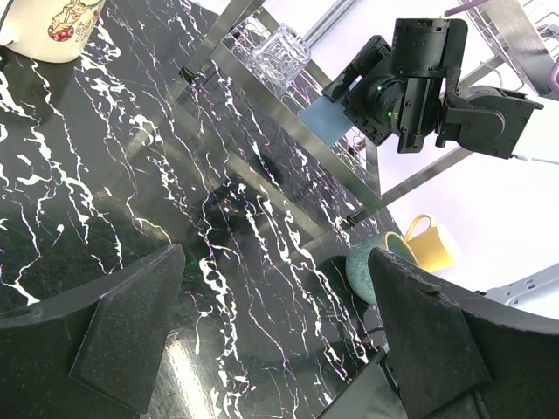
Query: To crop away whatever lies beyond the teal mug at (360, 275), on the side opposite the cream mug at (49, 30), which edge of the image would you trim, right or left?
Result: right
Query: If the teal mug at (360, 275) were nudged slightly to the right from the camera's view, would the teal mug at (360, 275) and the cream mug at (49, 30) end up further apart or closer together?
Result: further apart
Query: Which of the teal mug at (360, 275) or the cream mug at (49, 30) could a straight wire from the camera reach using the shorter length?
Result: the cream mug
